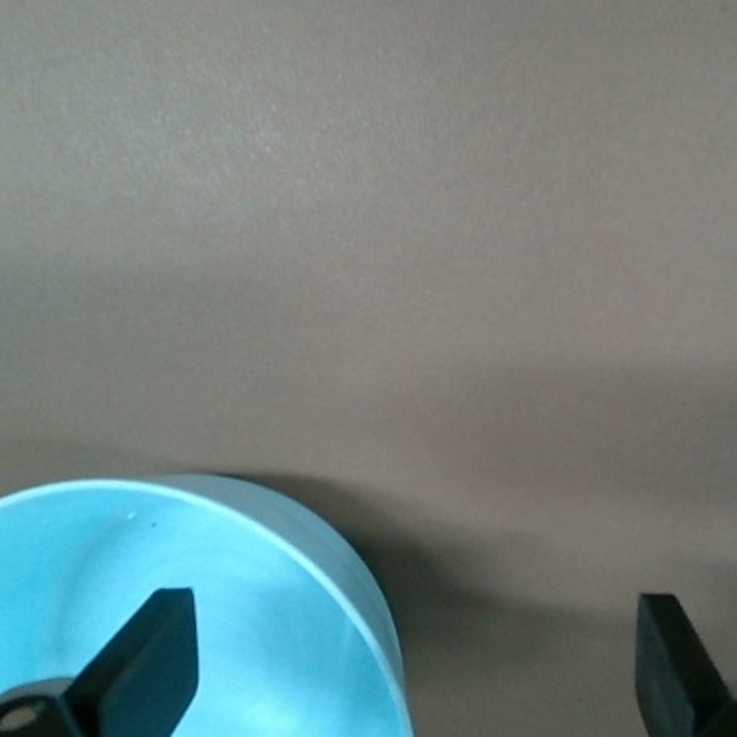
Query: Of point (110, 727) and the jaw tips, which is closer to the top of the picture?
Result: the jaw tips
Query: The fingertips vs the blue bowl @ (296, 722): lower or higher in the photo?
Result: higher
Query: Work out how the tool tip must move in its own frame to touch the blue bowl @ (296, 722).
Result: 1.3 in left, 1.6 in down and 0.9 in forward
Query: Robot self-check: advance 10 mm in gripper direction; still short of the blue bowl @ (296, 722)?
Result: yes
